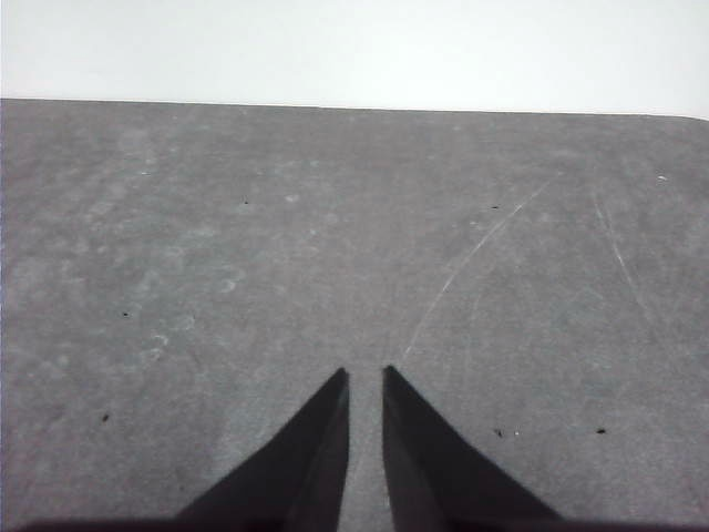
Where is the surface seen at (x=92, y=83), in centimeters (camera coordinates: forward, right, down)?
(64.8, -35.0, -23.4)

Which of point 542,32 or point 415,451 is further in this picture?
point 542,32

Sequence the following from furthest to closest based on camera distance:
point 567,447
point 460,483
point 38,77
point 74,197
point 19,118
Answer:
point 38,77
point 19,118
point 74,197
point 567,447
point 460,483

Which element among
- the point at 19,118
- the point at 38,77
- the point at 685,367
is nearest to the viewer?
the point at 685,367

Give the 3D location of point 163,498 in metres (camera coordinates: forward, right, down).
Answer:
(0.215, -0.086, 0.100)

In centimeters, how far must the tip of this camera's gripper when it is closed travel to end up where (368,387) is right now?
15.2

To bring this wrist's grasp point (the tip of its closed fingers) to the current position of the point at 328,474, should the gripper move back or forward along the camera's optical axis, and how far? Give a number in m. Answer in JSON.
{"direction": "back", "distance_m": 0.032}

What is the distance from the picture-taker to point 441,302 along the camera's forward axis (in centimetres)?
33.5

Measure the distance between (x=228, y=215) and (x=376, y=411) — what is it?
23.6cm

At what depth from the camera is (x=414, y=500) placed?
0.084 metres

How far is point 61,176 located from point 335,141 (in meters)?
0.279

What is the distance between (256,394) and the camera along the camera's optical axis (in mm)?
265

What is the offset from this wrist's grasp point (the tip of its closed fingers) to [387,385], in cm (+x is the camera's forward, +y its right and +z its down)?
(-1.2, 0.4, -0.3)

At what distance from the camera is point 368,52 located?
63.2cm

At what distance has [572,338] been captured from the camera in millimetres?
310

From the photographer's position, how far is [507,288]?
13.83 inches

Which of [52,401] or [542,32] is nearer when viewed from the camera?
[52,401]

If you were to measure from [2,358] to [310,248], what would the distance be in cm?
20.3

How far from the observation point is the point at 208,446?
237 millimetres

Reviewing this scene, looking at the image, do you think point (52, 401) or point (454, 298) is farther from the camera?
point (454, 298)

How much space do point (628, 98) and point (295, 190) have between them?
1.596ft

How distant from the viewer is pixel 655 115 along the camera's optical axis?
2.266 ft

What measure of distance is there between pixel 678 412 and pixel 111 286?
0.348m

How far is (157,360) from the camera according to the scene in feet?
0.923

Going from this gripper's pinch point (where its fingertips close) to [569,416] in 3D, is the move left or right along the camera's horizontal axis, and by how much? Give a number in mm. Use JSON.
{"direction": "right", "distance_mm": 106}

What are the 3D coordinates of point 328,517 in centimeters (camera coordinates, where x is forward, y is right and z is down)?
(9.5, -0.7, 4.8)
